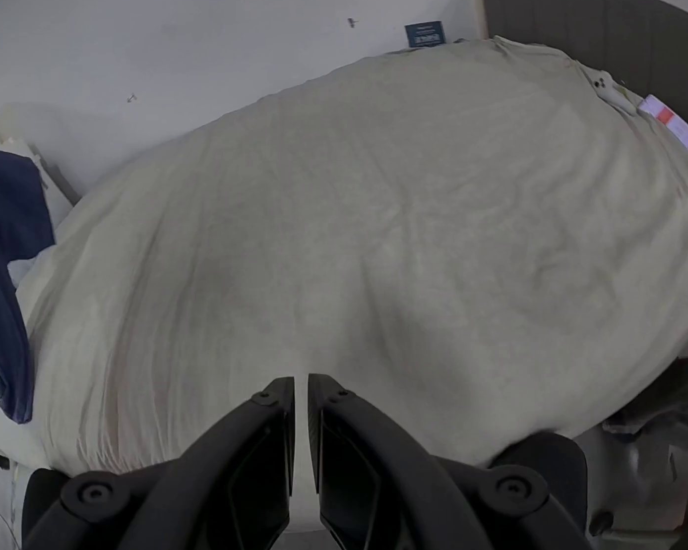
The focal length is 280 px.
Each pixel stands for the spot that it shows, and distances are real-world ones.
As the crow flies, the spot at pixel column 82, row 204 to the spot at pixel column 178, row 161 is 64 centimeters.
In the real scene, the spot at pixel column 166, row 349 and the spot at pixel column 254, row 230 are separated by 19 centimeters, point to point.
Of the two, the spot at pixel column 440, row 42 and the spot at pixel column 178, row 161, the one nearest the camera is the spot at pixel column 178, row 161.
